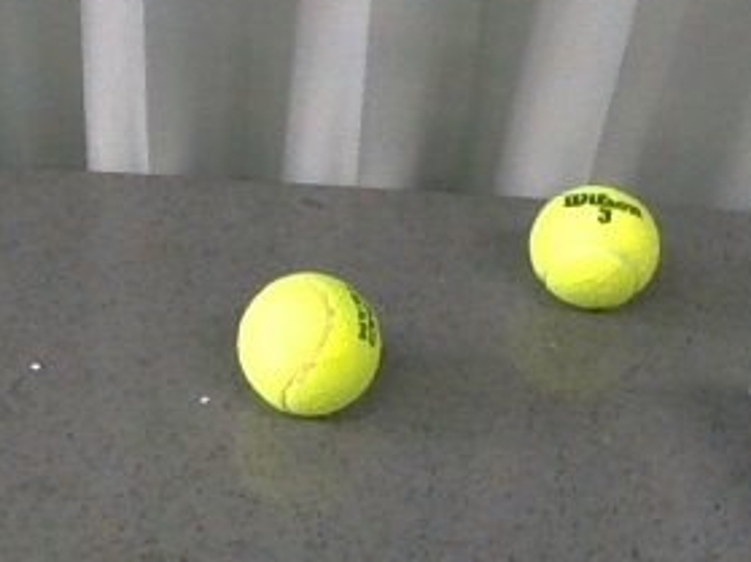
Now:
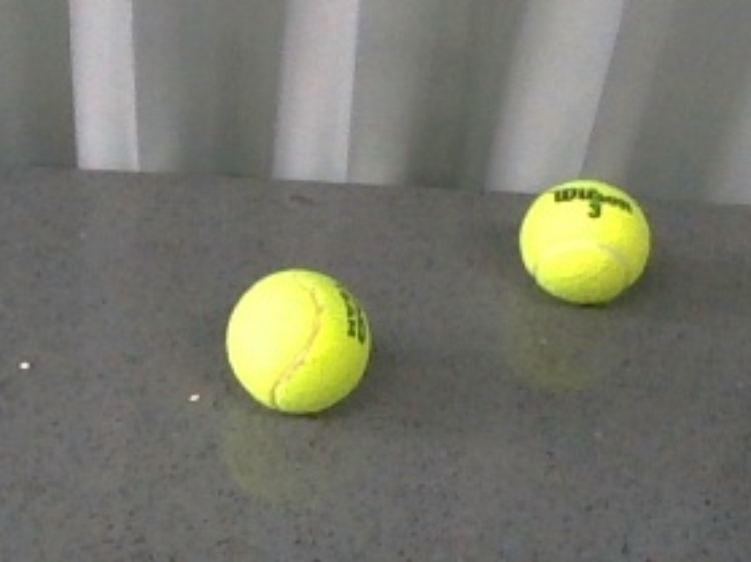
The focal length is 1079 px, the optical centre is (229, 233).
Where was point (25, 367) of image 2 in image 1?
[36, 367]
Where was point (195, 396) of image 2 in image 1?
[205, 398]
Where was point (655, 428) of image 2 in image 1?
[664, 434]
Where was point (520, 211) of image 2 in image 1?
[530, 215]
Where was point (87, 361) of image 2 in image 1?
[98, 362]
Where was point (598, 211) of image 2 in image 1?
[609, 216]
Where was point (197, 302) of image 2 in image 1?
[208, 304]
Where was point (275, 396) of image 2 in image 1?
[286, 399]
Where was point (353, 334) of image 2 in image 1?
[364, 337]
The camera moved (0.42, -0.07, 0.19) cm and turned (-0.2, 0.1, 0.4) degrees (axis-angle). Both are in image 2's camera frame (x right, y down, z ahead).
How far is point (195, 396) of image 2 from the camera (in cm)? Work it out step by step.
In image 1: (205, 398)
Lens distortion: small
Without the rotation = (205, 398) rotated by (0.2, -0.1, -0.4) degrees = (204, 394)
Parallax in x = 204 - 195 = 9 px, too small to triangulate
Depth ≈ 51.4 cm
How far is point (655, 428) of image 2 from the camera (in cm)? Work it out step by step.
In image 1: (664, 434)
Lens distortion: small
Without the rotation = (664, 434) rotated by (0.2, -0.1, -0.4) degrees = (663, 427)
Parallax in x = 663 - 655 = 8 px, too small to triangulate
Depth ≈ 51.2 cm
